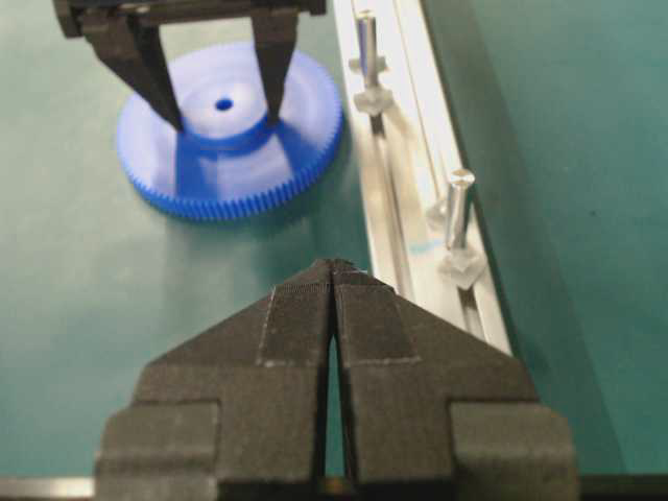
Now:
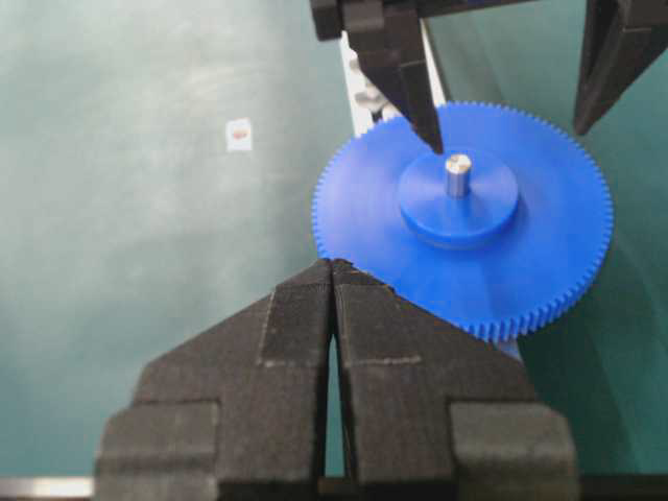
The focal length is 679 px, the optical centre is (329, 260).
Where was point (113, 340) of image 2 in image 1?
[102, 345]
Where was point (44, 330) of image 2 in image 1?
[31, 332]
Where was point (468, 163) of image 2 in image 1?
[471, 179]
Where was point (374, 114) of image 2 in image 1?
[373, 119]
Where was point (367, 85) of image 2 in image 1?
[365, 85]
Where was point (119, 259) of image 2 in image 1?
[109, 259]
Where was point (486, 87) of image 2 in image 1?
[487, 89]
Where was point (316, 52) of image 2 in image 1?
[314, 47]
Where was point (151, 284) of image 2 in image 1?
[142, 286]
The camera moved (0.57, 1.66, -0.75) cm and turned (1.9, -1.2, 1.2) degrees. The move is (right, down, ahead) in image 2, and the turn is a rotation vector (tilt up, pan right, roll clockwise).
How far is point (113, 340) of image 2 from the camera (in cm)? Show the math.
In image 1: (102, 345)
Lens distortion: small
With the camera's turn undone = (102, 345) rotated by (-1.9, 1.2, -1.2) degrees = (119, 372)
Shift in y = 372 - 340 = 32 px
Pixels from centre = 372 - 260 = 112 px
Depth = (focal length * move down - pixels from centre * move ahead) / shift = (679 * 1.66 - 112 * (-0.75)) / 32 = (1127.14 - (-84)) / 32 = 1211.14 / 32 = 37.8 cm
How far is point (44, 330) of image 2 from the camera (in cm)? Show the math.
In image 1: (31, 332)
Lens distortion: small
With the camera's turn undone = (31, 332) rotated by (-1.9, 1.2, -1.2) degrees = (48, 360)
Shift in y = 360 - 330 = 30 px
Pixels from centre = 360 - 260 = 100 px
Depth = (focal length * move down - pixels from centre * move ahead) / shift = (679 * 1.66 - 100 * (-0.75)) / 30 = (1127.14 - (-75)) / 30 = 1202.14 / 30 = 40.1 cm
